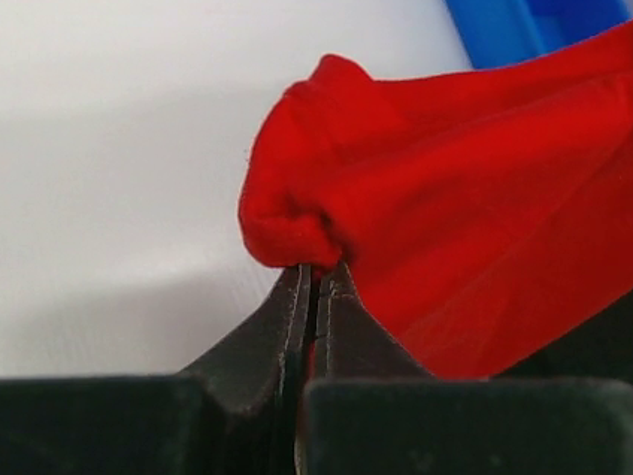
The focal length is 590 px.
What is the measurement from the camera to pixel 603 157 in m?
0.192

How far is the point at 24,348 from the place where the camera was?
13.72 inches

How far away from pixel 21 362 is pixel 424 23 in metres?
0.477

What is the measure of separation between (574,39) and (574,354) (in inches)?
17.65

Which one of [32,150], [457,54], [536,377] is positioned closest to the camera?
[32,150]

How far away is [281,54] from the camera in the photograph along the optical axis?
494mm

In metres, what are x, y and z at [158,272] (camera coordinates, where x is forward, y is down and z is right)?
(0.396, 0.022, -0.105)

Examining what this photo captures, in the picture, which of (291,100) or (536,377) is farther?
(536,377)

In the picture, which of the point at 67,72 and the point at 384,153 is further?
the point at 67,72

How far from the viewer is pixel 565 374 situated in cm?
41.8

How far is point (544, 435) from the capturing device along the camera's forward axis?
0.033 metres

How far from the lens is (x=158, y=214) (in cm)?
40.7

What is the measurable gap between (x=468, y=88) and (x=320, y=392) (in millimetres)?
174

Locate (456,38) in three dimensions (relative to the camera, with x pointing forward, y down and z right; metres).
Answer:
(0.614, -0.216, 0.149)

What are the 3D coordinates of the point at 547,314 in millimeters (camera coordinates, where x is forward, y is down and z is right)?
(210, 27, 83)

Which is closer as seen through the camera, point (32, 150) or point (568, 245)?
point (568, 245)

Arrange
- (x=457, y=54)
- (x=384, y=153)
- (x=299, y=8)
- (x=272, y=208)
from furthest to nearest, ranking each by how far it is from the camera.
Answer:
1. (x=457, y=54)
2. (x=299, y=8)
3. (x=384, y=153)
4. (x=272, y=208)

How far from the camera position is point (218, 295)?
0.412 metres

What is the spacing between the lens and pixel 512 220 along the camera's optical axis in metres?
0.181

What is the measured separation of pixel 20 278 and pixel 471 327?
28.0 cm

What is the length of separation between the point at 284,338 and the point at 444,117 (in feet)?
0.369

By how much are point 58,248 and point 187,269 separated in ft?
0.265

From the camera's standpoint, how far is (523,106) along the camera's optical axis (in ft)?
0.595
